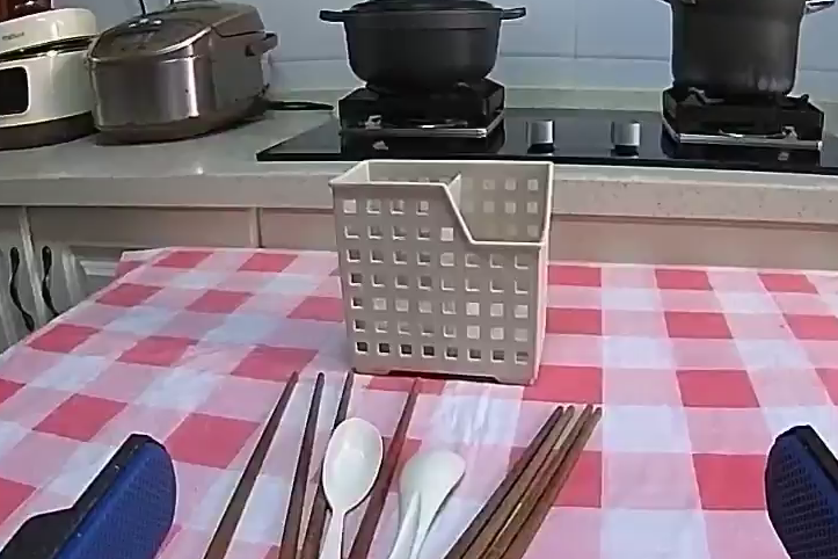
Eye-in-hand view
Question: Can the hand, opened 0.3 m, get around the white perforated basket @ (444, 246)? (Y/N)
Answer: Y.

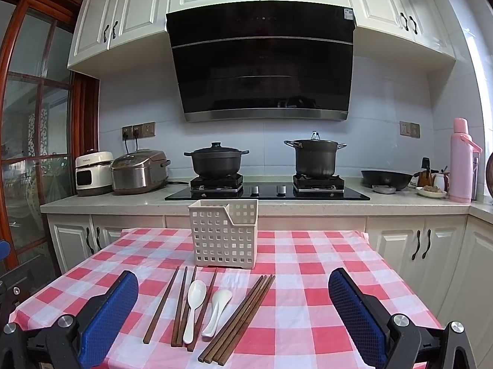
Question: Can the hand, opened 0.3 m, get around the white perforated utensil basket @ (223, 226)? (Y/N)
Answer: Y.

